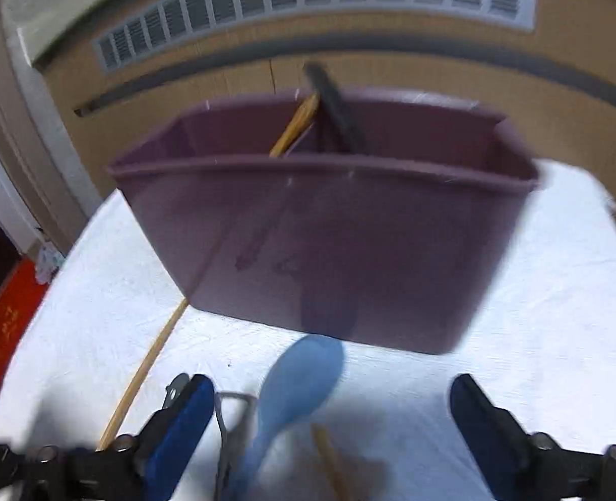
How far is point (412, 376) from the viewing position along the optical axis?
0.137m

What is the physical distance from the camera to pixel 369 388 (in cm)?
13.6

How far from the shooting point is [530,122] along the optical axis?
25.8 centimetres

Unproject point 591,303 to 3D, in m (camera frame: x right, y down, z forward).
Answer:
(0.187, 0.028, 0.139)

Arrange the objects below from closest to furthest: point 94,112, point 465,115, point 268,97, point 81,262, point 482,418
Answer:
point 482,418, point 465,115, point 268,97, point 81,262, point 94,112

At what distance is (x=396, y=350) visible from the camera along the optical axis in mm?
148

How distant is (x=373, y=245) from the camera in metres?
0.099

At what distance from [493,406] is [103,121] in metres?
0.651

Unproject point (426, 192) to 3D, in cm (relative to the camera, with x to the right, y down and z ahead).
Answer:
(3.1, -1.6, 7.9)

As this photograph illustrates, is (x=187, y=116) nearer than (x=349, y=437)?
No

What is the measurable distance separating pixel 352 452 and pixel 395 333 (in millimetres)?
59

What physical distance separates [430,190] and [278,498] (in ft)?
0.445

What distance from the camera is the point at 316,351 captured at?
0.149 metres

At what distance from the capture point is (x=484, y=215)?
0.252 ft

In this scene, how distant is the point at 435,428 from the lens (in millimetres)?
116

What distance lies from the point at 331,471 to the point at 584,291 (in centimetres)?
19.5

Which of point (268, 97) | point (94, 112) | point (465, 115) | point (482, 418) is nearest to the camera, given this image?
point (482, 418)

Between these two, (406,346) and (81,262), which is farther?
(81,262)

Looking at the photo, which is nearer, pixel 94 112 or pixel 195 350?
pixel 195 350

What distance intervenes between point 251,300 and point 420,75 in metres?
0.289

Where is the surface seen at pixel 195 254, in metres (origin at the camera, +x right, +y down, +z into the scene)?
(-0.051, 0.001, 0.135)

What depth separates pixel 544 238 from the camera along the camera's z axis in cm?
18.6

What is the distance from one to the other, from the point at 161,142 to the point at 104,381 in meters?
0.152
